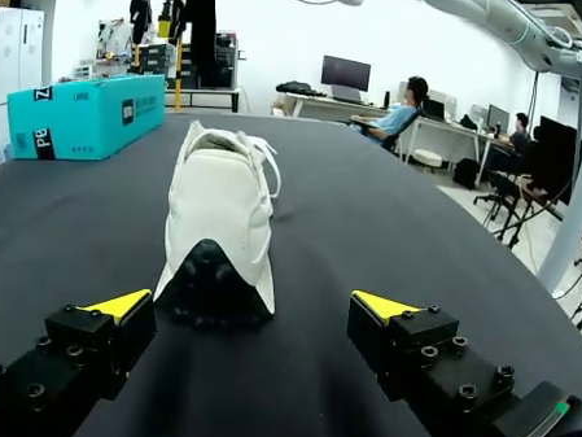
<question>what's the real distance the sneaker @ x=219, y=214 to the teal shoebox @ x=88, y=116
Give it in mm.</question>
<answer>About 434 millimetres</answer>
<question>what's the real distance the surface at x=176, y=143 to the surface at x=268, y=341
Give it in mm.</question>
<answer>About 529 millimetres</answer>
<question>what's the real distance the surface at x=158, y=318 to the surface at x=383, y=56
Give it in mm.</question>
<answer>About 3672 millimetres</answer>
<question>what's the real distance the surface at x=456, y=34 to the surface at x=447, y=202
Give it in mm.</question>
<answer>About 4103 millimetres</answer>
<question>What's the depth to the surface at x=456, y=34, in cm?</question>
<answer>About 277.4 centimetres</answer>
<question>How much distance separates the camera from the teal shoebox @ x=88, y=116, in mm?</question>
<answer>About 373 millimetres</answer>
